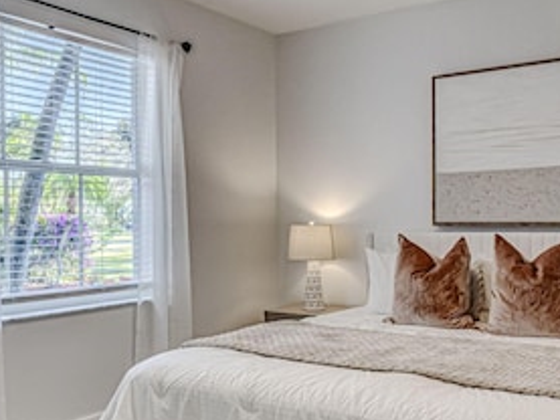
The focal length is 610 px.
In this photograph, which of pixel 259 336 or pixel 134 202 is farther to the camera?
pixel 134 202

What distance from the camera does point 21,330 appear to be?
344cm

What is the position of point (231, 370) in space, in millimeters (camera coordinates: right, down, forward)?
(-170, 615, 2393)

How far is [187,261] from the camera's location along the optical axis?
4.12 meters

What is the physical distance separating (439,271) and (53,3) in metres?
2.57

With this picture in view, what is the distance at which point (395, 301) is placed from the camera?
339 centimetres

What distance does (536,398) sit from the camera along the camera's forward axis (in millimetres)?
1794

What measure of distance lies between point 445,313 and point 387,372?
1.12 meters

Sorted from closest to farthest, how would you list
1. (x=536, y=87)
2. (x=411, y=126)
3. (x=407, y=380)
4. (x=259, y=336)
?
(x=407, y=380), (x=259, y=336), (x=536, y=87), (x=411, y=126)

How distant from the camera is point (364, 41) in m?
4.49

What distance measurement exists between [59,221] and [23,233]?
8.2 inches

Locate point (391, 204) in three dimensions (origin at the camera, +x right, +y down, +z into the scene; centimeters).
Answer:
(82, -4, 434)

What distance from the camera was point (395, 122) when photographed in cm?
433

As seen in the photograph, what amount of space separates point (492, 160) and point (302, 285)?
1.81m

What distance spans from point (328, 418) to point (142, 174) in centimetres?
242

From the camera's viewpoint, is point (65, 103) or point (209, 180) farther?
point (209, 180)

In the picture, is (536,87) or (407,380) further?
(536,87)

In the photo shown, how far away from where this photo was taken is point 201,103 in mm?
4393

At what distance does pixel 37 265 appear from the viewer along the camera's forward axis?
3563mm

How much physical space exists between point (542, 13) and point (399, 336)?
88.3 inches

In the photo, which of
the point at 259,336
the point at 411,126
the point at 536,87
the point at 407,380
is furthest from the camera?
the point at 411,126

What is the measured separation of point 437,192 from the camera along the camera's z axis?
13.3 feet

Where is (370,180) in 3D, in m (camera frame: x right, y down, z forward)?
(0.69, -0.21, 4.46)
